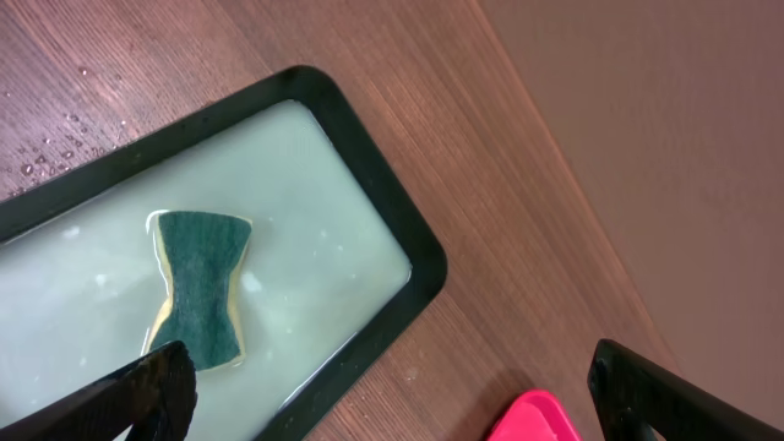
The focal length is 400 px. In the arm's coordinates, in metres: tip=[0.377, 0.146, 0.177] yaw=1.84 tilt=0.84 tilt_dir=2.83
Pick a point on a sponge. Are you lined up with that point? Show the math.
Sponge: at (200, 238)
Spot straight below the gripper: (237, 326)
Gap right in the picture ~ -0.030 m
Gap up in the picture ~ 0.050 m
Picture right, in the arm's axes = (cos(yaw), sin(yaw)) = (cos(1.84), sin(1.84)) = (-0.266, 0.964)
Picture up, in the arm's axes = (-sin(yaw), cos(yaw)) = (-0.964, -0.266)
Move = gap right * picture right + gap up * picture up = -0.030 * (-0.266, 0.964) + 0.050 * (-0.964, -0.266) = (-0.040, -0.042) m
Target = tip + move = (0.377, 0.146) + (-0.040, -0.042) = (0.337, 0.104) m
Length of the move = sqrt((-0.040)**2 + (-0.042)**2) = 0.058 m
Lined up (within 0.02 m)? 0.058 >= 0.02, so no
